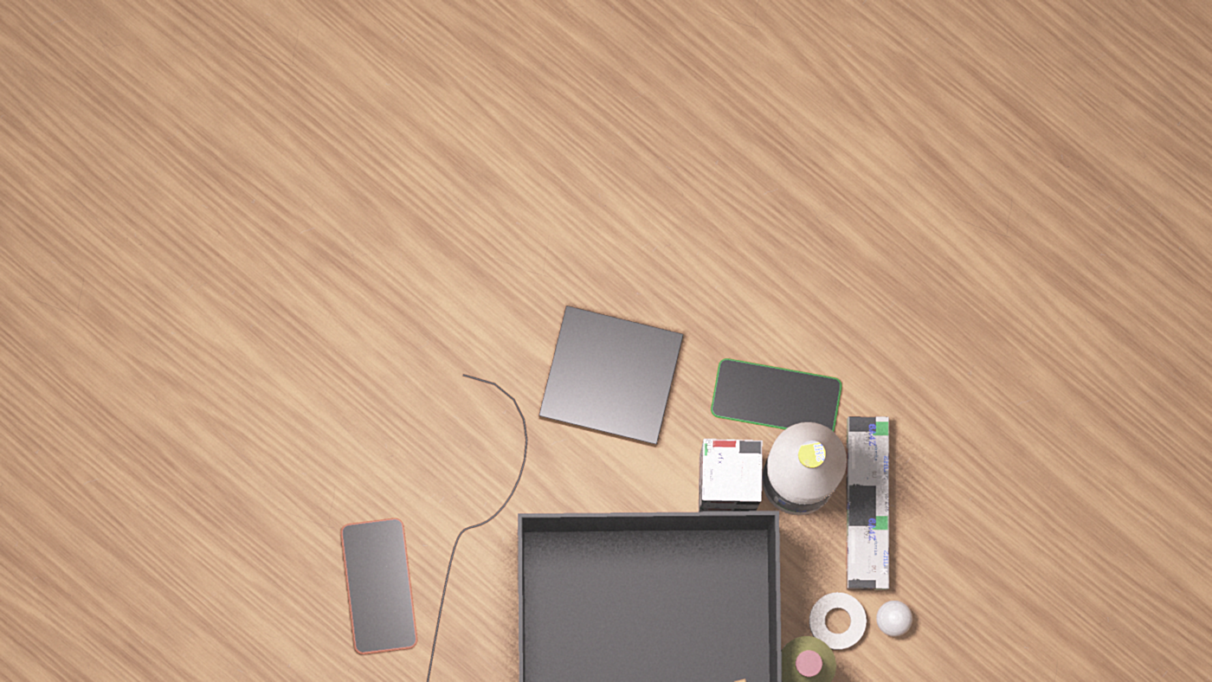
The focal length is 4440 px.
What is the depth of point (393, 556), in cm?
529.7
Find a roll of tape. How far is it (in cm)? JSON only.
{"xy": [851, 610], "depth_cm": 528.2}
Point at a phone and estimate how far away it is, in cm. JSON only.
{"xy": [774, 395], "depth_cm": 532.3}
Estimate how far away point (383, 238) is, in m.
5.352
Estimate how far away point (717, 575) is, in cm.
530.2
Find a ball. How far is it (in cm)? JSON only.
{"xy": [894, 618], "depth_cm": 525.7}
